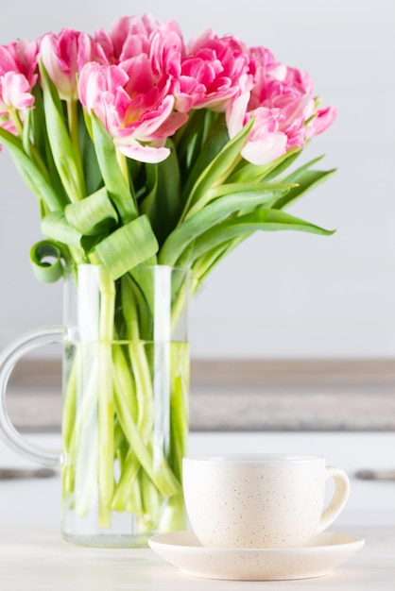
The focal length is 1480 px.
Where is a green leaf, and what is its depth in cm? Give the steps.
Position in the image: (250, 227)
Endpoints: (196, 239), (334, 231)
Size in pixels = √((334 − 196)² + (239 − 231)²) = 138 px
Real size ≈ 11.0 cm
Distance from the camera = focal length × real size / size in pixels = 1480 × 11.0 / 138 = 118.0 cm
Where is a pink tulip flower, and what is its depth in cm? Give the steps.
Position in the image: (276, 109)
Endpoints: (271, 160), (273, 56)
Size in pixels = √((273 − 271)² + (160 − 56)²) = 104 px
Real size ≈ 8.3 cm
Distance from the camera = focal length × real size / size in pixels = 1480 × 8.3 / 104 = 118.1 cm
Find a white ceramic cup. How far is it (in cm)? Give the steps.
Position in the image: (261, 499)
Endpoints: (185, 499), (348, 496)
Size in pixels = √((348 − 185)² + (499 − 496)²) = 163 px
Real size ≈ 10.8 cm
Distance from the camera = focal length × real size / size in pixels = 1480 × 10.8 / 163 = 98.1 cm
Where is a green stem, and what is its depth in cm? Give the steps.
Position in the image: (106, 396)
Endpoints: (106, 272), (106, 525)
Size in pixels = 525 − 272 = 253 px
Real size ≈ 19.1 cm
Distance from the camera = focal length × real size / size in pixels = 1480 × 19.1 / 253 = 111.7 cm
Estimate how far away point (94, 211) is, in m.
1.11
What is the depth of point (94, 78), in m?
1.06
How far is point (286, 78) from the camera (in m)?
1.21
